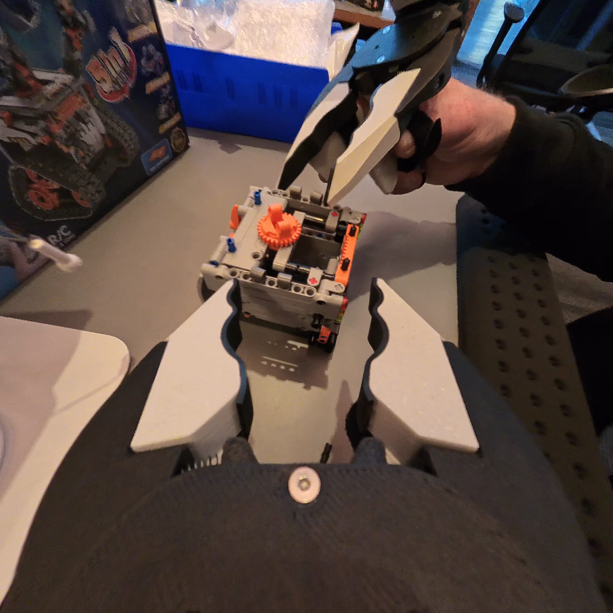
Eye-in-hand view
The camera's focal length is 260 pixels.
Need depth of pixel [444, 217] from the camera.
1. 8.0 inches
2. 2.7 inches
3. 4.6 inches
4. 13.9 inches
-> 4
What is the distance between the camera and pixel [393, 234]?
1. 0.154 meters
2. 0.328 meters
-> 2
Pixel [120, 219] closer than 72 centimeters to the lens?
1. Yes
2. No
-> 1
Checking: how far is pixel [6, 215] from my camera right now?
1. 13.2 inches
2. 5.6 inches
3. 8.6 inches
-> 3
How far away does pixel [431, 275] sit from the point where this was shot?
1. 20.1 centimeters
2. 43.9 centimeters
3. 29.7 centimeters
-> 3
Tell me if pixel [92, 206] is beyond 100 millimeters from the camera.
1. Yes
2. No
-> 1
